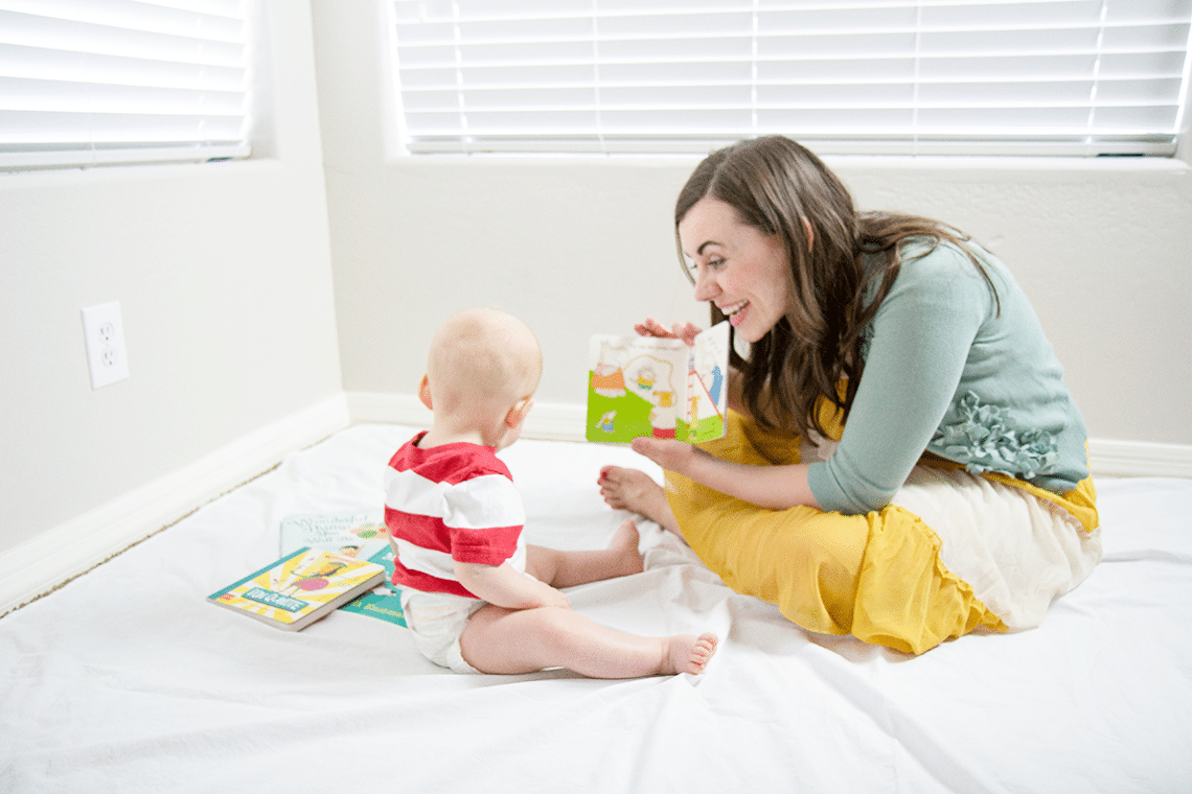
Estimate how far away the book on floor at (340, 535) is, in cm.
152.4
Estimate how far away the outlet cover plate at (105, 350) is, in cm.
153.0
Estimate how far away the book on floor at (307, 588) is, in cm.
133.2
